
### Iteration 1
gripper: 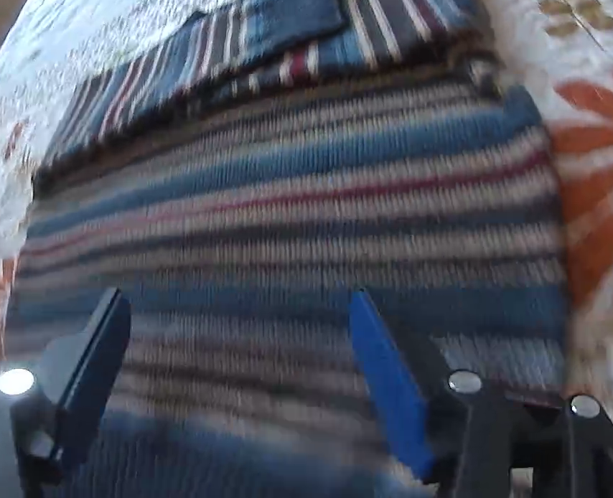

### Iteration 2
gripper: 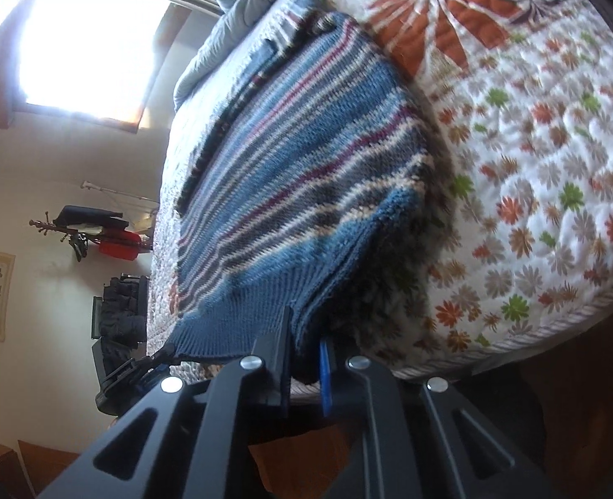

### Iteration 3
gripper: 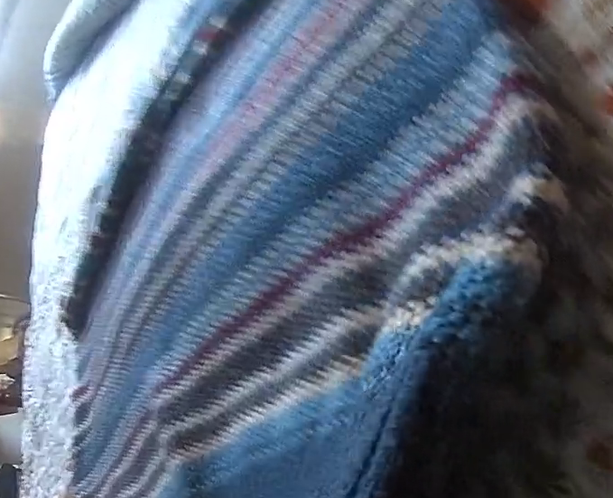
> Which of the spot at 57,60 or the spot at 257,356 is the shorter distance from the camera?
the spot at 257,356
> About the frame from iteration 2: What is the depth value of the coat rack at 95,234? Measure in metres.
1.72 metres
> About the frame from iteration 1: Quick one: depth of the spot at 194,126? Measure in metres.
0.36 metres
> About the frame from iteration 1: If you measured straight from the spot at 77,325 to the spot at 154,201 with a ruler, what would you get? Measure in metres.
0.13 metres
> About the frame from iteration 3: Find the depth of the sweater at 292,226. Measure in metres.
0.23 metres
